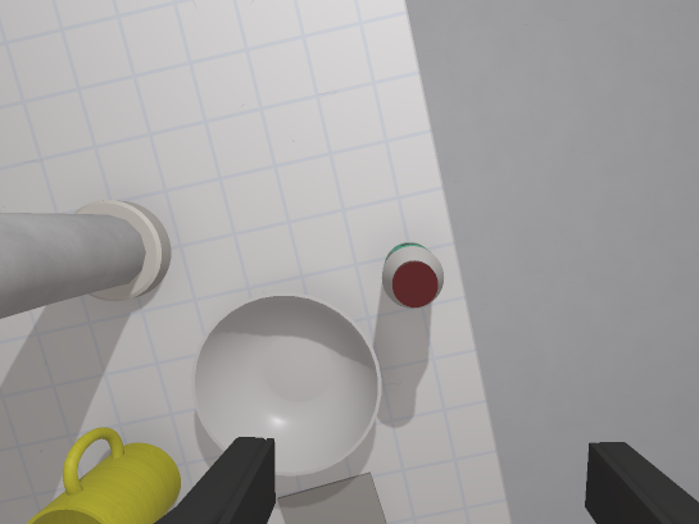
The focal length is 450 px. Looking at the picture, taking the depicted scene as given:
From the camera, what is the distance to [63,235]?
320 millimetres

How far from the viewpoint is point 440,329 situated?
1.360ft

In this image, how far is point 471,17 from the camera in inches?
40.71

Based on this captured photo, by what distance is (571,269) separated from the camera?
3.465 feet

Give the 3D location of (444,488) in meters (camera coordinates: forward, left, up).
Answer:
(0.427, -0.095, -0.222)

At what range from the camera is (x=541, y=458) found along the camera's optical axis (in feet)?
3.618

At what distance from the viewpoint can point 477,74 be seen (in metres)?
1.043

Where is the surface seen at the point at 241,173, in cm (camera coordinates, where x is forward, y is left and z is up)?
(42.2, 9.4, 7.9)

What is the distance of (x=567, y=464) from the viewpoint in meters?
1.097

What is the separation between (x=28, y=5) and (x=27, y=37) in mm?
27

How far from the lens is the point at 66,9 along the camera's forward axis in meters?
0.426

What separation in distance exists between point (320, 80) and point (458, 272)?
0.694 feet

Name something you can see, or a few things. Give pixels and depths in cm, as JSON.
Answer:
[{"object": "bowl", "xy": [287, 379], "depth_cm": 43.0}, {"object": "bottle", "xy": [412, 276], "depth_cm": 29.1}, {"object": "mug", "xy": [105, 496], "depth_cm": 37.5}]
